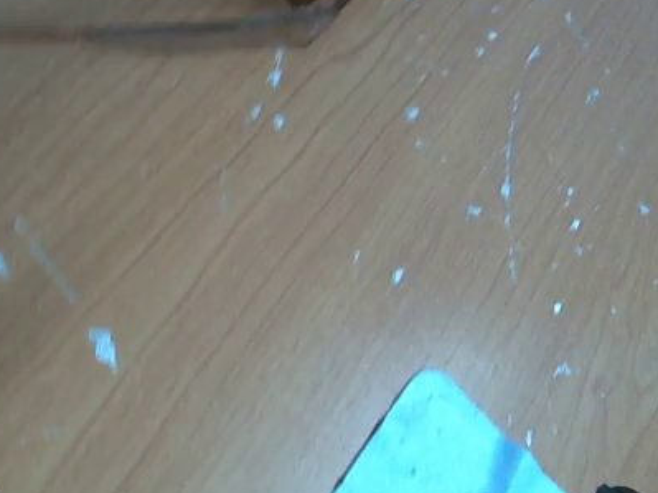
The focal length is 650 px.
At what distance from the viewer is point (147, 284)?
0.198 m

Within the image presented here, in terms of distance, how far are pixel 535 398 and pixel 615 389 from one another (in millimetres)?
47

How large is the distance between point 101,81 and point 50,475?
0.122 m

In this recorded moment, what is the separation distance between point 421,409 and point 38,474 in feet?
0.427

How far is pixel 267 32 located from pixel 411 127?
67 millimetres

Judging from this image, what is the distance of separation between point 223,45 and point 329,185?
0.062m

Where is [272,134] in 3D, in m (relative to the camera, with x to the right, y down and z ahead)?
(-0.020, -0.040, 0.232)

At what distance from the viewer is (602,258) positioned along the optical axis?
297 millimetres

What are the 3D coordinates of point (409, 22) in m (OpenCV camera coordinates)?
(0.033, -0.092, 0.276)

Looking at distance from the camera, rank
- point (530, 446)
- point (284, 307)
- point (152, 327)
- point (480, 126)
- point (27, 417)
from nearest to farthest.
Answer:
point (27, 417) → point (152, 327) → point (284, 307) → point (530, 446) → point (480, 126)

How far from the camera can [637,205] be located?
31.6 cm

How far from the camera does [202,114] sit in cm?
22.1

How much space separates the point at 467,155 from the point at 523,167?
0.099ft

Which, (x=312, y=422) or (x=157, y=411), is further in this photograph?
(x=312, y=422)

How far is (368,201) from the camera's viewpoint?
24.4 centimetres

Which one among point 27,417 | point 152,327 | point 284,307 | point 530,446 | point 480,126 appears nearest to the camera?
point 27,417

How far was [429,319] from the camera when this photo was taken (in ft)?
0.803

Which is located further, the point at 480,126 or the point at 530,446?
the point at 480,126

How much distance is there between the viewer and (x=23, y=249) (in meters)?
0.183

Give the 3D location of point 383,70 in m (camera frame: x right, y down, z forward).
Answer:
(0.021, -0.069, 0.263)

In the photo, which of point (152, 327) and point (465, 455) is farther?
point (465, 455)

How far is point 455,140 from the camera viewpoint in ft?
0.893

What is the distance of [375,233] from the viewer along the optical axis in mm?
243
